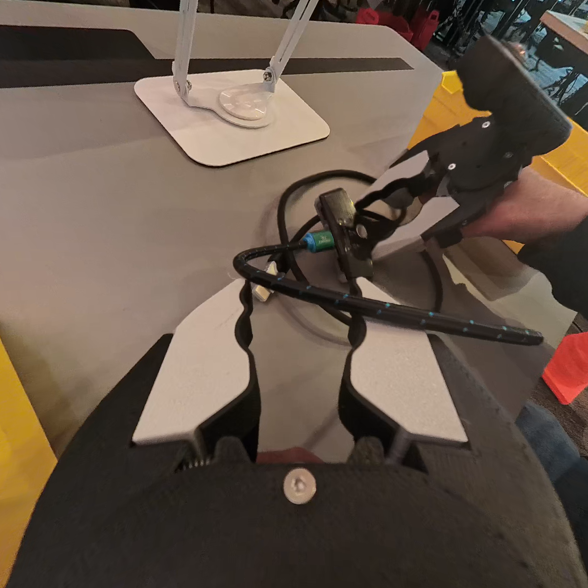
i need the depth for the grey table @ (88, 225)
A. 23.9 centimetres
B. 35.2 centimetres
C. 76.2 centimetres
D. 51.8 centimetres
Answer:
A
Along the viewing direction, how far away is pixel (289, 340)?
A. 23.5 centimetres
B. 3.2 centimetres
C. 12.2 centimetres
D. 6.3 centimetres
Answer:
A
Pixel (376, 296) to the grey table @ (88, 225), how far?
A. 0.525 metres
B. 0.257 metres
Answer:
B
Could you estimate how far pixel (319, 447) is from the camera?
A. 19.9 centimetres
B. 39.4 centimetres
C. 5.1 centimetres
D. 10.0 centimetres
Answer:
A
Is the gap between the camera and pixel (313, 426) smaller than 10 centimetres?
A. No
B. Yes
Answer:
A
